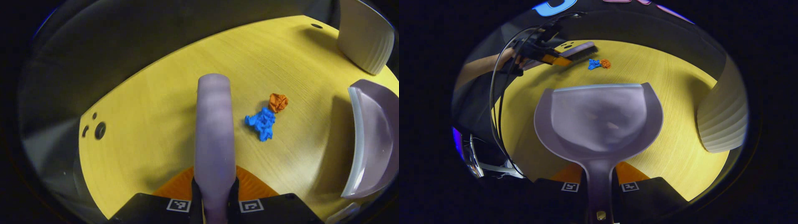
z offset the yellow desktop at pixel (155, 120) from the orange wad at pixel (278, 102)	5.8cm
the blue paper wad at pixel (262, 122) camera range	16.8cm
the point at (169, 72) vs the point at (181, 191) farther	the point at (169, 72)
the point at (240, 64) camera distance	24.3cm
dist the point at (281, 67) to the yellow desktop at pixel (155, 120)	26.5cm
